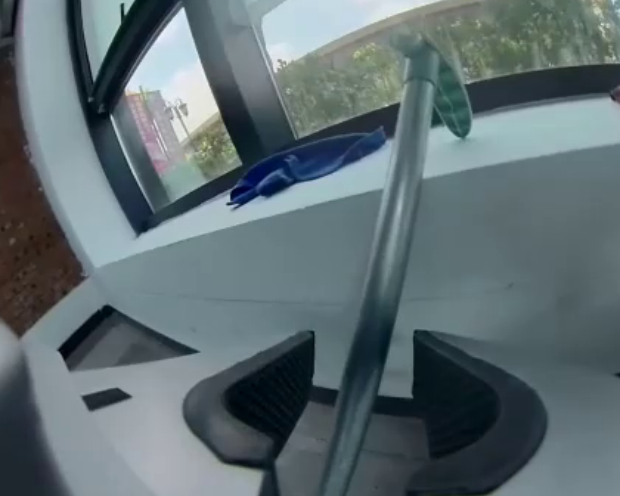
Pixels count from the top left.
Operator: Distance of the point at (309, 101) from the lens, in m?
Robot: 0.446m.
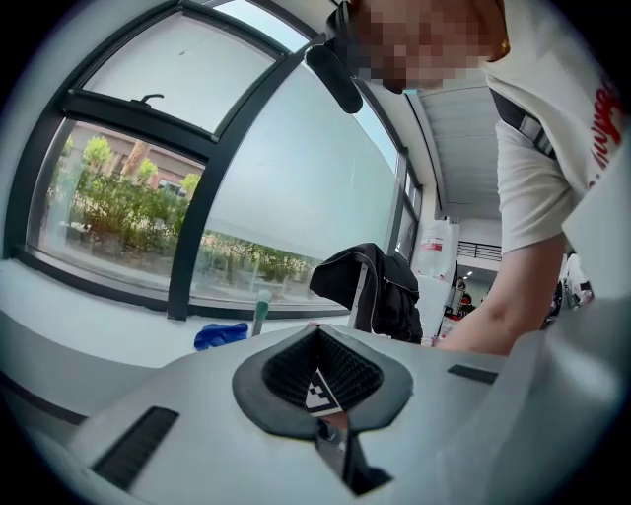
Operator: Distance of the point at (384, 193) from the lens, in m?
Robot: 1.507m.
